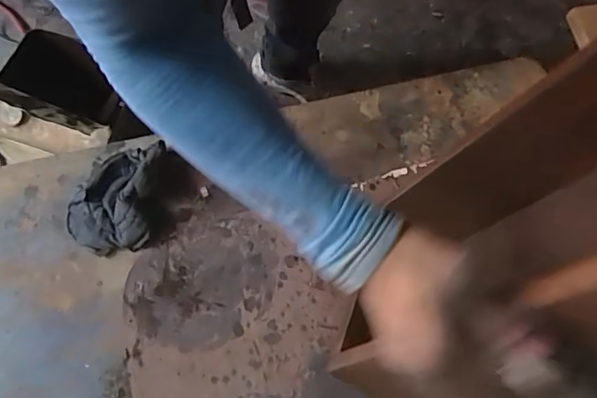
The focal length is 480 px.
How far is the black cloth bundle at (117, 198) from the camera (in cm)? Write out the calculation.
Opposite edges: (116, 152), (116, 252)
Real size ≈ 14.0 cm
Size in pixels = 252 - 152 = 100 px
Distance from the camera = focal length · real size / size in pixels = 480 · 14.0 / 100 = 67.2 cm
